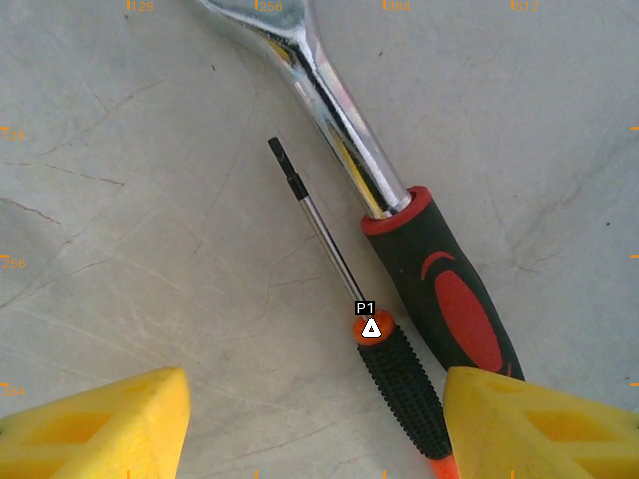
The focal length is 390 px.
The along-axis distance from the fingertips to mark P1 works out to 1.0 centimetres.
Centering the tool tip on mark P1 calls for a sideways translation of 1.4 centimetres to the right.
